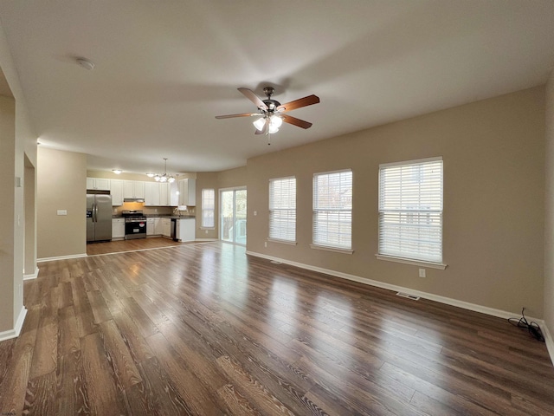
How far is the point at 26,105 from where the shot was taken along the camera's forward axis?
2.99 meters

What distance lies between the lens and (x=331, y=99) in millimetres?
2857

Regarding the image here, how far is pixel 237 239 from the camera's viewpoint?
8.17m

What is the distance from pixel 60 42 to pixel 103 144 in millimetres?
3501

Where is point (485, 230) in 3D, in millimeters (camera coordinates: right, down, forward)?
(2637, 280, 2859)

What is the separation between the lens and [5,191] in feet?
7.27

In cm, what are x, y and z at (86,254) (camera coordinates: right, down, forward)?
(-497, 121, 588)

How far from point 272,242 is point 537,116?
4.80m

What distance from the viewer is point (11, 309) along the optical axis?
7.46 feet

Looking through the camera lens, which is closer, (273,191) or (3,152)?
(3,152)

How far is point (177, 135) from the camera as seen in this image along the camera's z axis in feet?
14.1

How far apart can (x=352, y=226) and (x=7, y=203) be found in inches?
176

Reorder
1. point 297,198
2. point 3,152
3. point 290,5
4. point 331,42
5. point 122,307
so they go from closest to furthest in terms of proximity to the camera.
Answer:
1. point 290,5
2. point 331,42
3. point 3,152
4. point 122,307
5. point 297,198

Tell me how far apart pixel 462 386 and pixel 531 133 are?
2.81m

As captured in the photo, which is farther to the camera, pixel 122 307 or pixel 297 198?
pixel 297 198

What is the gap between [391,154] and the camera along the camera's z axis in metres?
3.63

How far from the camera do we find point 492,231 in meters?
2.81

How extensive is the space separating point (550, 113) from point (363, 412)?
3317mm

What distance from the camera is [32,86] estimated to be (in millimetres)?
2564

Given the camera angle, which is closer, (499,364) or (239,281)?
(499,364)

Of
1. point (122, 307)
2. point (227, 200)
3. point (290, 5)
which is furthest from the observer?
point (227, 200)

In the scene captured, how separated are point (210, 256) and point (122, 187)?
560cm

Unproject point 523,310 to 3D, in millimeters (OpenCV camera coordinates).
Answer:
(2855, 1189, 2617)
